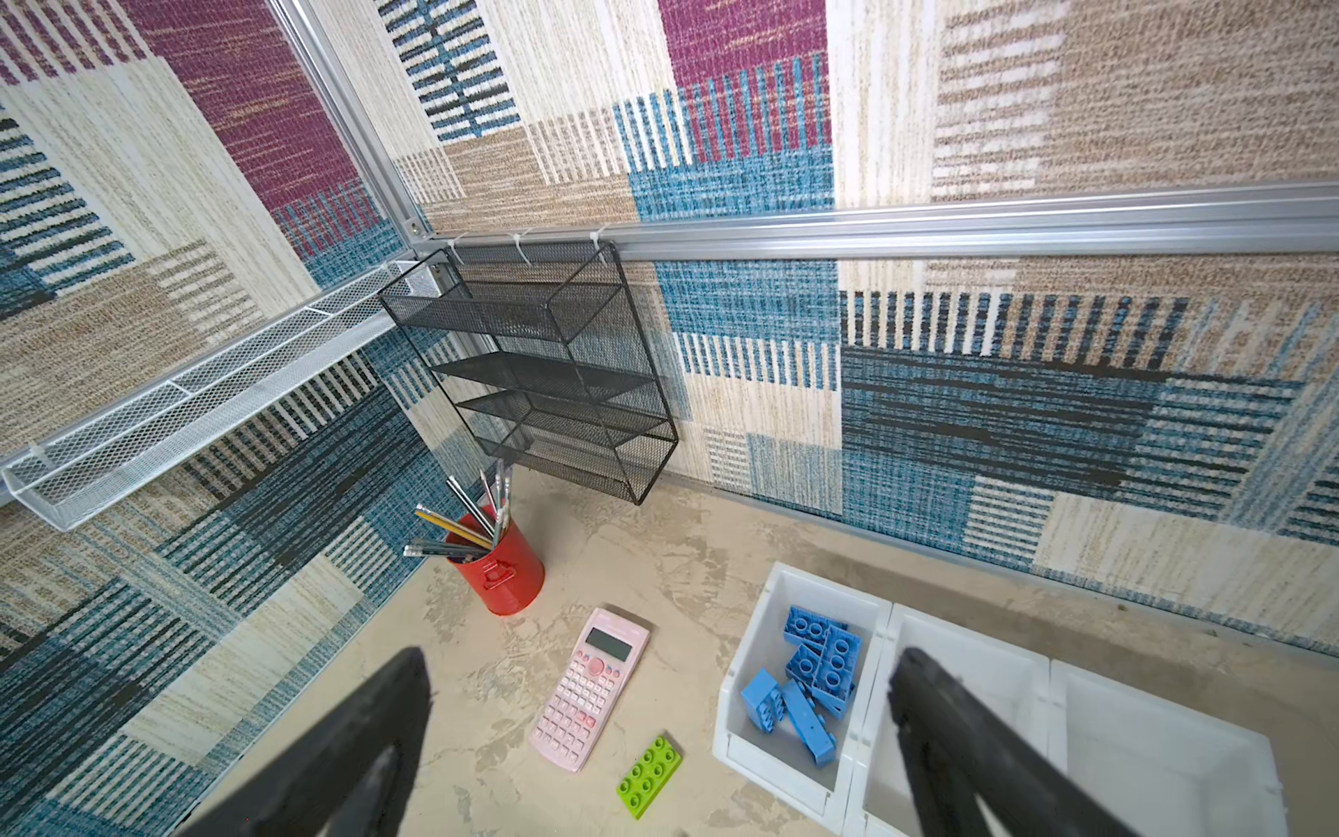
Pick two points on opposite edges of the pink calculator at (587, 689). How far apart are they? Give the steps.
True size ≈ 7.1 cm
Endpoints: (561, 676), (614, 703)
Size in the image = sqrt((614 - 561)^2 + (703 - 676)^2) = 59 px
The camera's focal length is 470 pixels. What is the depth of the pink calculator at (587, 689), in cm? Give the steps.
Distance = focal length * true size / size in the image = 470 * 7.1 / 59 = 56.6 cm
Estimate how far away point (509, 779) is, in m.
0.505
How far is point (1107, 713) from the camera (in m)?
0.381
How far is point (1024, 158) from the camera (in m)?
0.334
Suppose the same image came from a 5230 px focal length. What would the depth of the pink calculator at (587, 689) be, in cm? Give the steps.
Distance = focal length * true size / size in the image = 5230 * 7.1 / 59 = 629.4 cm
